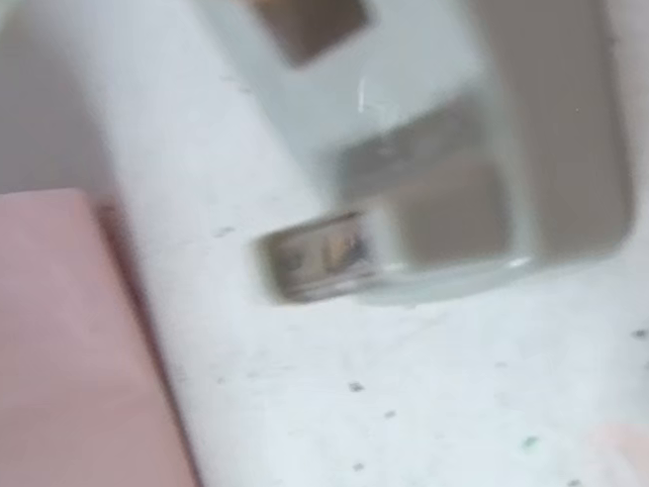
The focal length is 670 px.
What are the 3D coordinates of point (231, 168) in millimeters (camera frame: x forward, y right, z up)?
(202, -22, 18)

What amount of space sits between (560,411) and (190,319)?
0.478ft

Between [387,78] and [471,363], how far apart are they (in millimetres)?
65

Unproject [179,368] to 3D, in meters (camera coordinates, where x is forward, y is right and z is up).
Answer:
(0.255, -0.046, -0.042)

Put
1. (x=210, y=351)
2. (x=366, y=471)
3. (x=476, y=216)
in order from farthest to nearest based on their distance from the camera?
(x=210, y=351) > (x=366, y=471) > (x=476, y=216)

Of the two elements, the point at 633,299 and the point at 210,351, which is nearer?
the point at 633,299

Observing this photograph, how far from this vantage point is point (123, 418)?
247mm

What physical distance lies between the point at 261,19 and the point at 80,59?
16.7 centimetres

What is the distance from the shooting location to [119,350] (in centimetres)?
25.2

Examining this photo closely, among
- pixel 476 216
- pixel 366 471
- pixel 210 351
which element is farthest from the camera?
pixel 210 351

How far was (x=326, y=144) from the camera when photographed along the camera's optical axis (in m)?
0.117

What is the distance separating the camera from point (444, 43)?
0.090 meters

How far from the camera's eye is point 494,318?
0.437ft

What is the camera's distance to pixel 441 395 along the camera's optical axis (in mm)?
150

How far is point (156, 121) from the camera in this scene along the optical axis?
232mm

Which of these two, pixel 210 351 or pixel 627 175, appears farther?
pixel 210 351

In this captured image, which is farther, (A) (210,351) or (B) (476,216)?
(A) (210,351)

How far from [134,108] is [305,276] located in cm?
15.0

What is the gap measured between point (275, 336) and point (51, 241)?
0.084 metres

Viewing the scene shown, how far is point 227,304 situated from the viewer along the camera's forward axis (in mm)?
220

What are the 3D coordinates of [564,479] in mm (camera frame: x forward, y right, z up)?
(124, 47, -45)

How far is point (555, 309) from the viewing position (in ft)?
0.393
